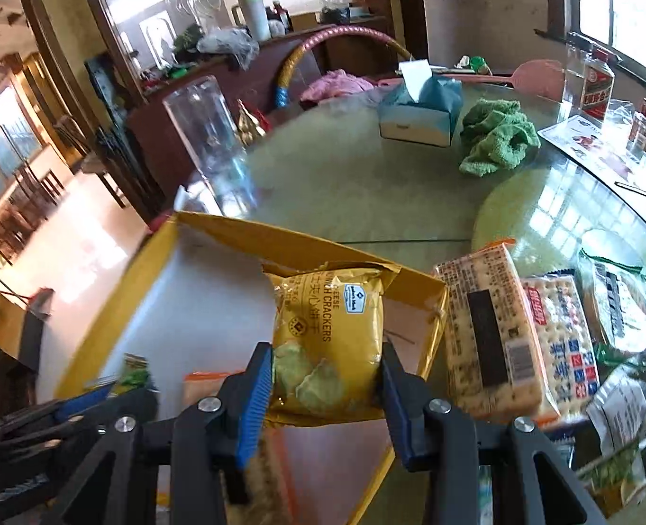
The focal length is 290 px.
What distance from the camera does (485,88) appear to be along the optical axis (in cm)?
41.8

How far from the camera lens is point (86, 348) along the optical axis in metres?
0.170

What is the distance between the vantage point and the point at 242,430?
68 millimetres

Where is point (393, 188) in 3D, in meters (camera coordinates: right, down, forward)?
(0.068, -0.072, 0.272)

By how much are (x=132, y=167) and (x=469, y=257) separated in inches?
47.46

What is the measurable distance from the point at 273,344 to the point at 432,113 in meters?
0.283

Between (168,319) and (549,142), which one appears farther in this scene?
(549,142)

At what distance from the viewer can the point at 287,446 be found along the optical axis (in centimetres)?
13.7

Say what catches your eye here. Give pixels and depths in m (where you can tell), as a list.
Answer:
- glass table (373, 193)
- cracker bag (331, 330): 0.114 m

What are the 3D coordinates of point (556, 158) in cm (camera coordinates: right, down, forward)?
(29.9, -13.9, 26.8)

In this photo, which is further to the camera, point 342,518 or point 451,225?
point 451,225

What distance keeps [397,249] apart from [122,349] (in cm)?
24.8

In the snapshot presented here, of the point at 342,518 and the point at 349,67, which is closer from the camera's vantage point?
the point at 342,518

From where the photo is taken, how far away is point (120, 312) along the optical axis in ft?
0.648

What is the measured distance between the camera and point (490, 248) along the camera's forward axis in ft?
0.543

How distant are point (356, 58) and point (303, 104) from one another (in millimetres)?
882

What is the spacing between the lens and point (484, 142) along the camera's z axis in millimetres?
252

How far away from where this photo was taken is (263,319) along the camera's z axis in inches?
7.54
